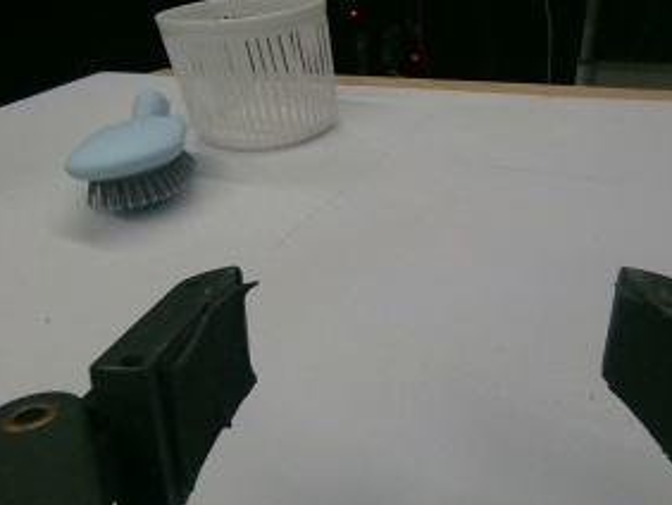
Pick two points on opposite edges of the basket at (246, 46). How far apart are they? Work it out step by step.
True size ≈ 11.3 cm
Edges: (180, 82), (331, 63)
Size in the image = √((331 − 180)² + (82 − 63)²) = 152 px
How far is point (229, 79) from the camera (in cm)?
36.4
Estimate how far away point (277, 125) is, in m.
0.386
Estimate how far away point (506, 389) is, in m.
0.189
